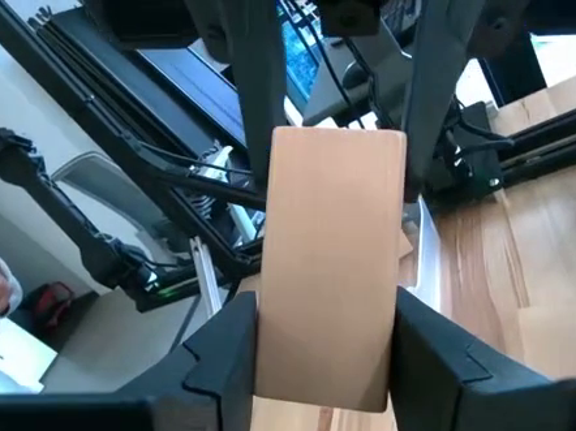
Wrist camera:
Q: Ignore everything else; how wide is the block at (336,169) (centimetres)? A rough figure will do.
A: About 3 cm.
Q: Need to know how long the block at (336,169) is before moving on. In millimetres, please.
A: About 60 mm.
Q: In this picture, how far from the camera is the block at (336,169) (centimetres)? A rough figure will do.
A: About 9 cm.
